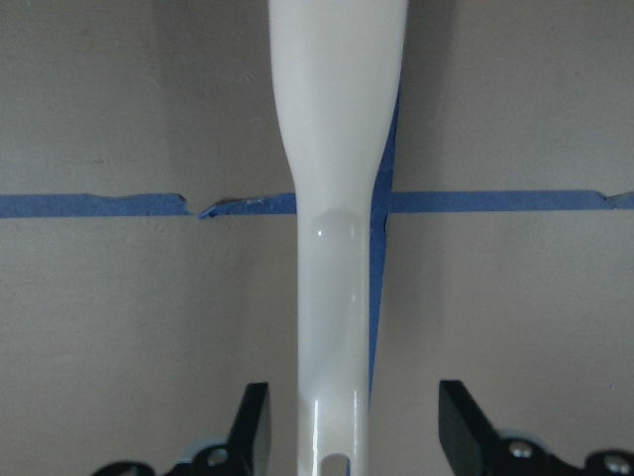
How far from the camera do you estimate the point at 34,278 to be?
0.200 m

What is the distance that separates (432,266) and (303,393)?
97 millimetres

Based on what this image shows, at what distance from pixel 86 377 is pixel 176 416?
49mm

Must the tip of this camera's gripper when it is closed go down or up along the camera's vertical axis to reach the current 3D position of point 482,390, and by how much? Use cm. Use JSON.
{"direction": "down", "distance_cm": 2.6}

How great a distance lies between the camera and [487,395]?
256 millimetres

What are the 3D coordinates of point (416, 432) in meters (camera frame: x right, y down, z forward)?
(0.056, 0.110, 0.263)

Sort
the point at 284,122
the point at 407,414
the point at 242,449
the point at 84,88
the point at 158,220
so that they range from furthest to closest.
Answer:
1. the point at 407,414
2. the point at 158,220
3. the point at 84,88
4. the point at 284,122
5. the point at 242,449

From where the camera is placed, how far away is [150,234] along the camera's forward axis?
0.647 ft

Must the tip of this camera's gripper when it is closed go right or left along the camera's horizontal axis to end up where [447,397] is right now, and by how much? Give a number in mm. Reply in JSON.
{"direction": "right", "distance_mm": 28}

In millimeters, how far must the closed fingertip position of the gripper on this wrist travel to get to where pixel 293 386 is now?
85

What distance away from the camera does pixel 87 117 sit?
175 millimetres

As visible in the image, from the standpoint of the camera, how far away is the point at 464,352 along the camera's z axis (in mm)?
242

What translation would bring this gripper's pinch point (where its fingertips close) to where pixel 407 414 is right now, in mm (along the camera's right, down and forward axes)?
(38, 39, 96)

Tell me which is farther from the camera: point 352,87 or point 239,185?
point 239,185

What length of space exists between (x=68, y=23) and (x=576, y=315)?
0.864 ft

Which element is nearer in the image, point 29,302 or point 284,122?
point 284,122

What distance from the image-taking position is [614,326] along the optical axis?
245 mm

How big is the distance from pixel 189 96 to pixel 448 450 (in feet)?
0.506

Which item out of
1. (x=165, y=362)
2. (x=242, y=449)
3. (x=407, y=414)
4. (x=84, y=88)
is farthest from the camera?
(x=407, y=414)

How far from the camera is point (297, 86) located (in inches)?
5.16

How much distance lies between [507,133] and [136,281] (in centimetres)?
17.4

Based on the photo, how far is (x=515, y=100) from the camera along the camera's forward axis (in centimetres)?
18.9

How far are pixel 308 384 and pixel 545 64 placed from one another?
0.155m

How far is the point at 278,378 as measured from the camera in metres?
0.236

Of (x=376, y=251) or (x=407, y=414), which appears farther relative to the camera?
(x=407, y=414)

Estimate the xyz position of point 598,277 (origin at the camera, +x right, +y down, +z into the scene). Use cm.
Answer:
(14.1, 1.9, 23.1)

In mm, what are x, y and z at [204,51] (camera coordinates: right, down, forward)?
(-42, -70, 170)
